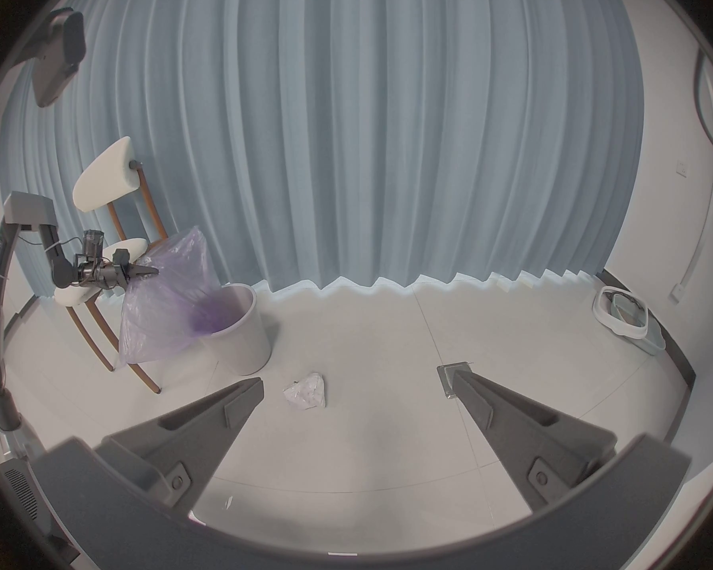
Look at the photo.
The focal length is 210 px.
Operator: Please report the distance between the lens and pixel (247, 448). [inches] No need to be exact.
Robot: Approximately 17 in.
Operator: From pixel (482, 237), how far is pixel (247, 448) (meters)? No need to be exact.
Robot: Approximately 1.14 m.
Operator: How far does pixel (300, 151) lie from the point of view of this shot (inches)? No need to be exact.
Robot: Approximately 24 in.
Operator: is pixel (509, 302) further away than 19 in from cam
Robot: Yep.
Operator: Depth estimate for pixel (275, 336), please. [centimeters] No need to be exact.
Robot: Approximately 75 cm.
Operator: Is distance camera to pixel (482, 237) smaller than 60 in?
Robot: Yep.
